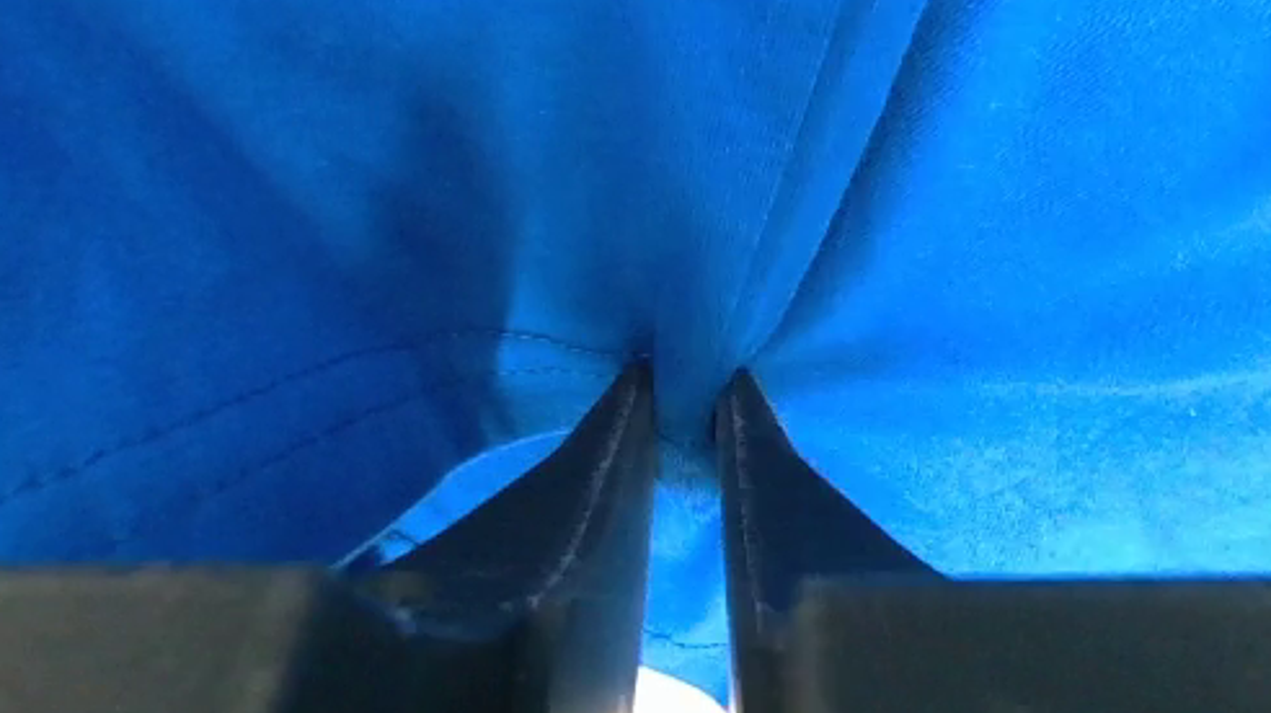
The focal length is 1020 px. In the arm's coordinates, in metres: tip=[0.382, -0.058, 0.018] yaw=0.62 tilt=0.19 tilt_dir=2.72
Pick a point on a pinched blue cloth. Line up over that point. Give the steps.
Pinched blue cloth: at (1003, 42)
Spot straight below the gripper: (689, 390)
Error right in the picture ≈ 0.036 m
Error up in the picture ≈ 0.058 m
Picture right, in the arm's axes = (cos(yaw), sin(yaw)) = (cos(0.62), sin(0.62)) = (0.814, 0.581)
Picture up, in the arm's axes = (-sin(yaw), cos(yaw)) = (-0.581, 0.814)
Move = error right * picture right + error up * picture up = 0.036 * (0.814, 0.581) + 0.058 * (-0.581, 0.814) = (-0.004, 0.068) m
New position = tip + move = (0.382, -0.058) + (-0.004, 0.068) = (0.378, 0.010) m
Distance to move = sqrt((-0.004)^2 + 0.068^2) = 0.068 m
Lined up already (within 0.02 m)? 0.068 >= 0.02, so no
